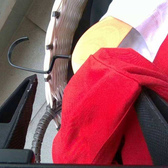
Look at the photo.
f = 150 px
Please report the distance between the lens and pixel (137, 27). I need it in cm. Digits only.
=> 18.4
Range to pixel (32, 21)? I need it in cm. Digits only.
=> 51.2
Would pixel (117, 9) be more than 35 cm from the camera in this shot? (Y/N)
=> N
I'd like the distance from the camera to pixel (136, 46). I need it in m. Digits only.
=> 0.194
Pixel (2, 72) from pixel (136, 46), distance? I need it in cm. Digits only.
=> 51.5
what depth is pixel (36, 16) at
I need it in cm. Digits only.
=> 50.9
